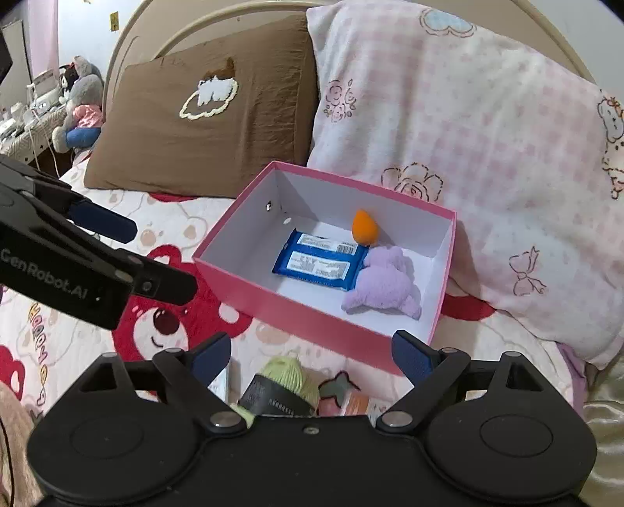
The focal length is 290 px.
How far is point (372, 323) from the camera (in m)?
0.38
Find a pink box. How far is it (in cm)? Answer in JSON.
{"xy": [293, 316], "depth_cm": 32.2}
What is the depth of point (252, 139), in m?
0.45
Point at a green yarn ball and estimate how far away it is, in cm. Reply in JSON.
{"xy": [284, 370], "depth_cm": 29.0}
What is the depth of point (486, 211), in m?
0.34
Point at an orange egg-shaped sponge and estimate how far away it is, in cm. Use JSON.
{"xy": [364, 226], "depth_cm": 41.4}
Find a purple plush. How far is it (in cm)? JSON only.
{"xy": [385, 281], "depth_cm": 37.8}
